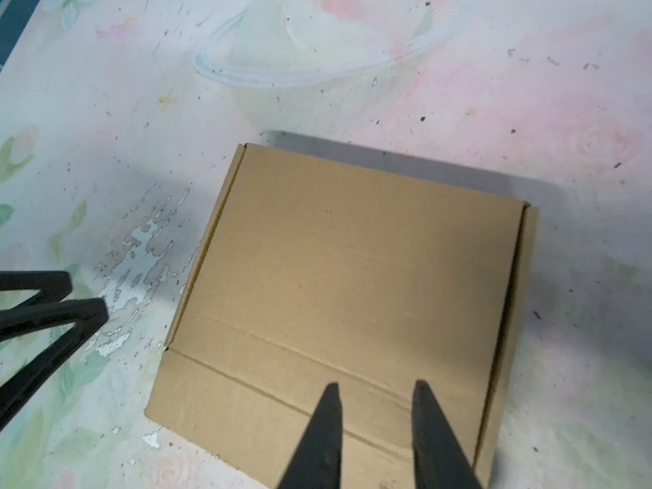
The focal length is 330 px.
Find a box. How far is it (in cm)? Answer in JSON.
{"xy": [359, 277], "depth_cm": 19.7}
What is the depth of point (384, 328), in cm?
18.6
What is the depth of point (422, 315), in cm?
18.4
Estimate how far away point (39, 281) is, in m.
0.201
